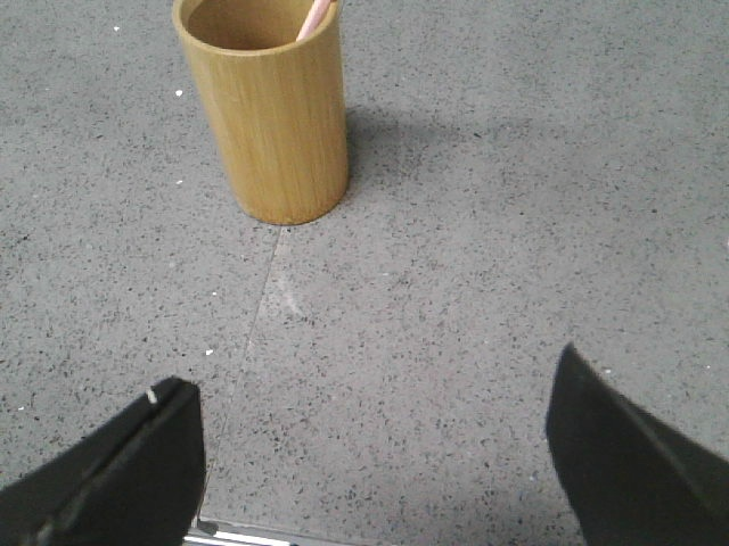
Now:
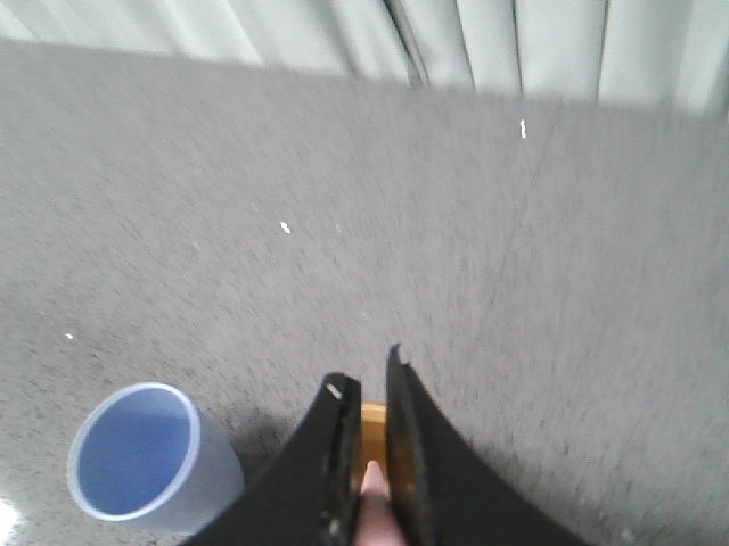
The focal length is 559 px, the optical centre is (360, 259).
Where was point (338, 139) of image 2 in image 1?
out of view
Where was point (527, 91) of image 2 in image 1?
out of view
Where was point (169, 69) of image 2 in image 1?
out of view
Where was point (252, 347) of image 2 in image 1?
[106, 80]
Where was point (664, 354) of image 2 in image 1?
[484, 29]
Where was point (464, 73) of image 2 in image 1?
out of view
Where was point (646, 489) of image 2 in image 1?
[485, 107]
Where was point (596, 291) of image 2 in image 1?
[426, 0]
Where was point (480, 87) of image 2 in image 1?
out of view
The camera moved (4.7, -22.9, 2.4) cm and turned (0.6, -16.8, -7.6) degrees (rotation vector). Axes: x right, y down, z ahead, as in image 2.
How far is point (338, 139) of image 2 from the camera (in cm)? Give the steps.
In image 1: out of view, so can't triangulate
Depth ~ 59.5 cm
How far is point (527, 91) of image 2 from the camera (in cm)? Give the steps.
In image 1: out of view, so can't triangulate
Depth ~ 56.2 cm
